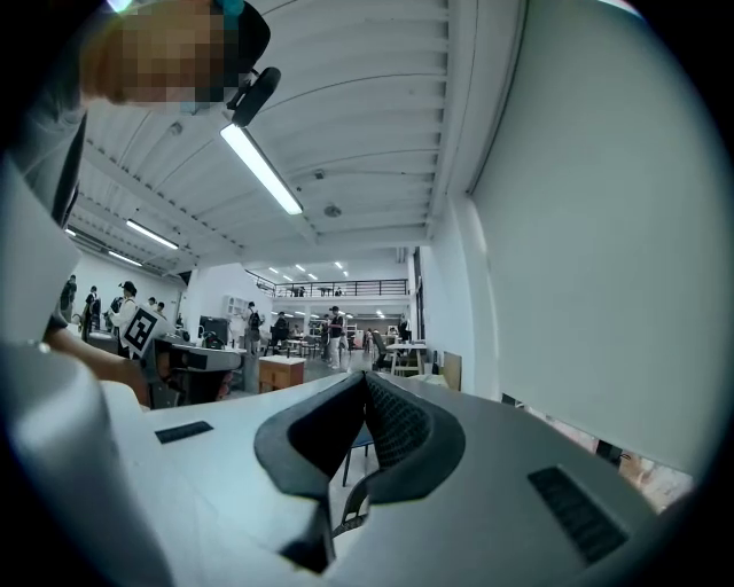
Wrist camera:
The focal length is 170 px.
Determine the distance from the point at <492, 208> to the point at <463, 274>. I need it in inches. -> About 23.7 in
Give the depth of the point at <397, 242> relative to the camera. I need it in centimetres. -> About 264.3 cm
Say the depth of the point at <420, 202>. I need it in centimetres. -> About 208.5 cm
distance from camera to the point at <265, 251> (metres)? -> About 3.080 m
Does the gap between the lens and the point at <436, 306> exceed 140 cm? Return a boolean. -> True
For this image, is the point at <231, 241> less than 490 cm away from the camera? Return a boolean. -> True
